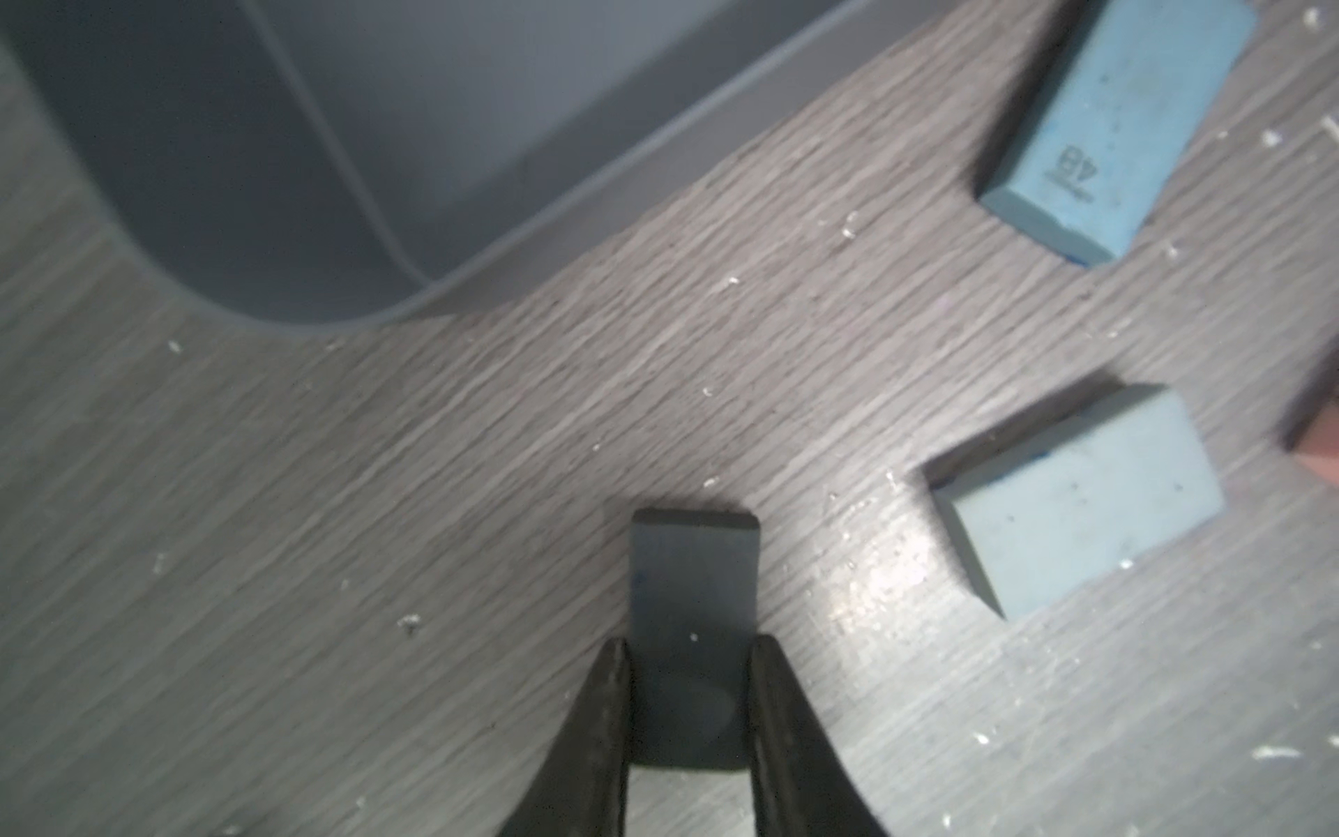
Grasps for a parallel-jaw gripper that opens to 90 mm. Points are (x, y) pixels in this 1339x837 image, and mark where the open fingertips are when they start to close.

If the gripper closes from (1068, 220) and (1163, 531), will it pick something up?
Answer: No

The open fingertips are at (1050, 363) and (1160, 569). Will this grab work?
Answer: Yes

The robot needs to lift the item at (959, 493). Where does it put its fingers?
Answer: [[1010, 374], [1107, 605]]

